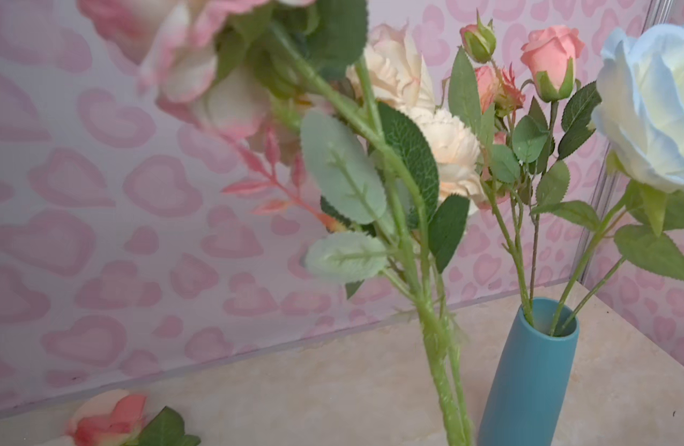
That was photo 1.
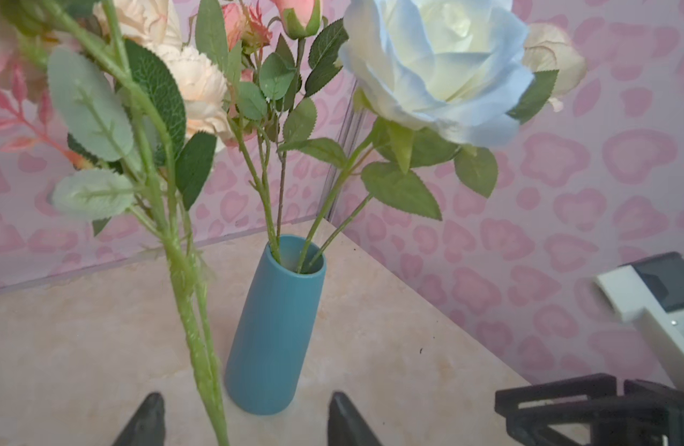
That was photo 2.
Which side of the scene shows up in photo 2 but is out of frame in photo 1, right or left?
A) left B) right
B
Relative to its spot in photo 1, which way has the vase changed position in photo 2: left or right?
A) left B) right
A
